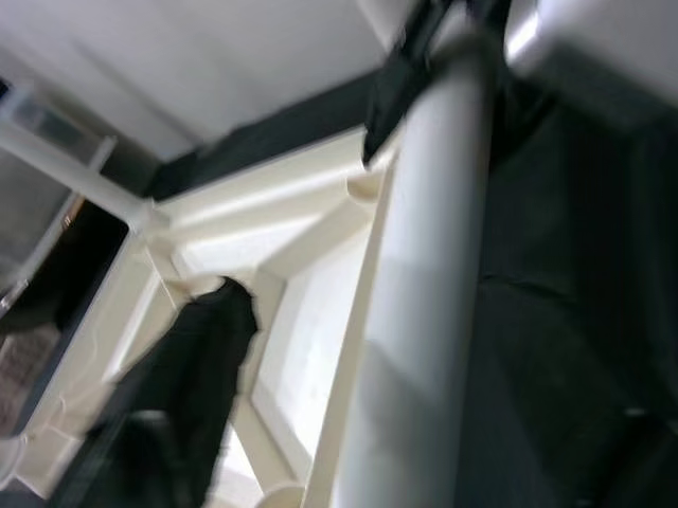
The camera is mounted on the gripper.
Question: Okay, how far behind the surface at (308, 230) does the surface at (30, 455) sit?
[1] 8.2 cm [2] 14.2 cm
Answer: 2

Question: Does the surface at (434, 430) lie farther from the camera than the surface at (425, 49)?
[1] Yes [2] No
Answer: 2

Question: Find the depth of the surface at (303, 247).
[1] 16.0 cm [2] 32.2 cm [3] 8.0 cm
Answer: 2

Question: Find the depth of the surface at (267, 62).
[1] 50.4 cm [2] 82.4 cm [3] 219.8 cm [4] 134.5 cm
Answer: 1

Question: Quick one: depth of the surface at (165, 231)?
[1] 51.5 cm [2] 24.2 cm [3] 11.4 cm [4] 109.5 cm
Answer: 1

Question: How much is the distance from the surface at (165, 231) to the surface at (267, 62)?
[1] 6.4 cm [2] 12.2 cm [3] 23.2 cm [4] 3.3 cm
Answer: 3

